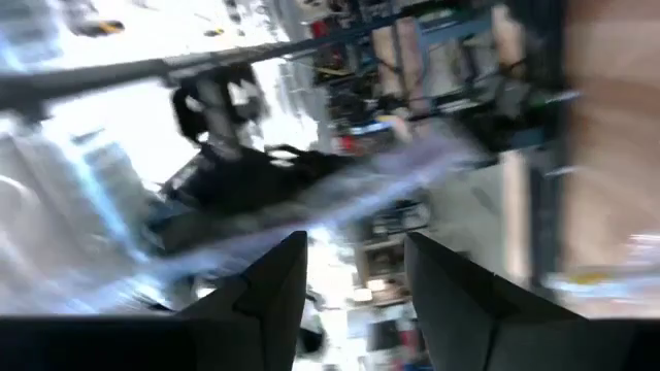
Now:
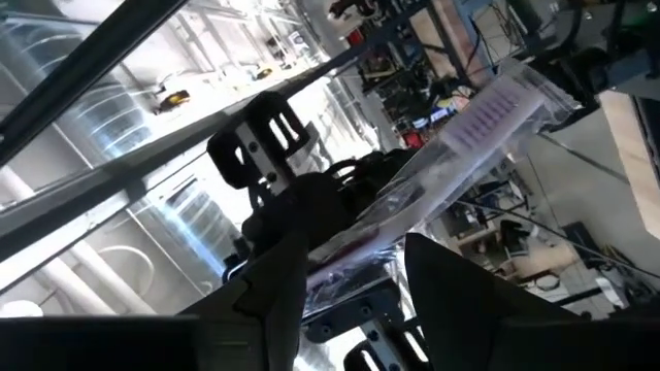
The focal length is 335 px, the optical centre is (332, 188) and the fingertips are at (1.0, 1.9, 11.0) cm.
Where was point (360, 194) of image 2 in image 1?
[296, 178]
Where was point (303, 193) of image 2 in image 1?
[250, 167]
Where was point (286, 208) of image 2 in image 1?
[230, 175]
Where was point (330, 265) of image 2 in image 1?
[255, 234]
